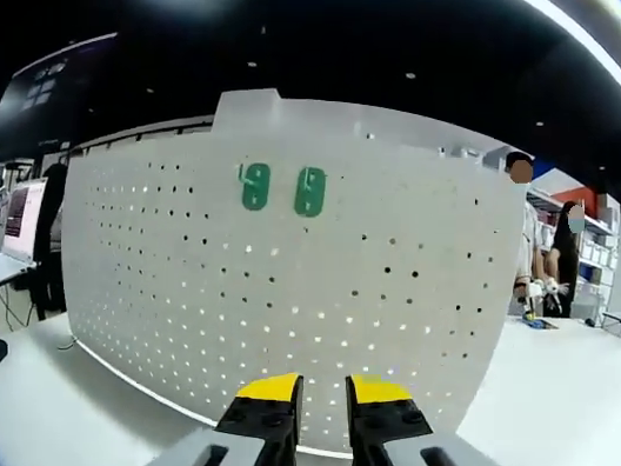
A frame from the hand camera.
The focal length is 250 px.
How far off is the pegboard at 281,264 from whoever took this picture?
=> Roughly 22.5 cm
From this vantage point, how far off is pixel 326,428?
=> Roughly 22.4 cm
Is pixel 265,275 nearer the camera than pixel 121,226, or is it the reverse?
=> Pixel 265,275
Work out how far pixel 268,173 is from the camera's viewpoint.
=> Roughly 22.4 cm
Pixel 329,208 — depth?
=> Roughly 21.7 cm
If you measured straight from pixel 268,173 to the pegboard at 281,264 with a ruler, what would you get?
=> Roughly 8.5 cm
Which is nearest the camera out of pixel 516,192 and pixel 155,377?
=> Pixel 516,192
